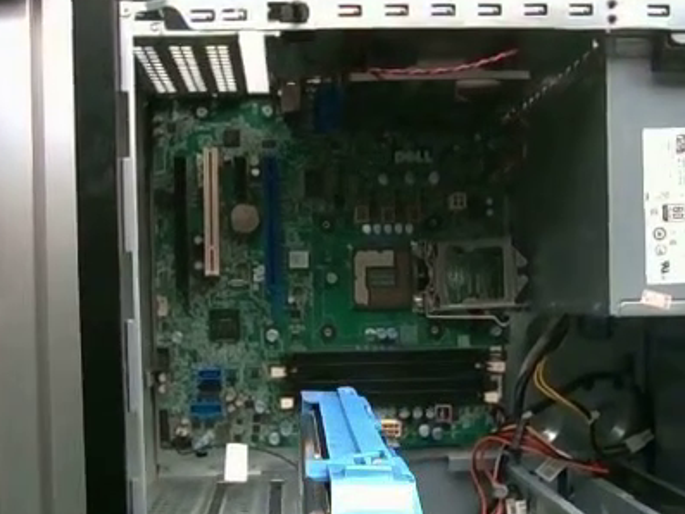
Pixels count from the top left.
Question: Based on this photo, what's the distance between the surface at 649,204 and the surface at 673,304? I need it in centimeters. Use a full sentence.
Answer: The distance from the surface at 649,204 to the surface at 673,304 is 5.2 centimeters.

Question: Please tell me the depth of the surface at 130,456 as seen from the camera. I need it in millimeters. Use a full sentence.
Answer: The camera sees the surface at 130,456 at a depth of 314 millimeters.

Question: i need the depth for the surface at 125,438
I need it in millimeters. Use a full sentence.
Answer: The surface at 125,438 is at a depth of 313 millimeters.

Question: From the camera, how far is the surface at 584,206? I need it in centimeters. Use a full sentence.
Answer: The depth of the surface at 584,206 is 37.9 centimeters.

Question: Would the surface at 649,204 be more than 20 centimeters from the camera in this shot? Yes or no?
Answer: yes

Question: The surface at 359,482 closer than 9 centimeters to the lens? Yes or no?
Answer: no

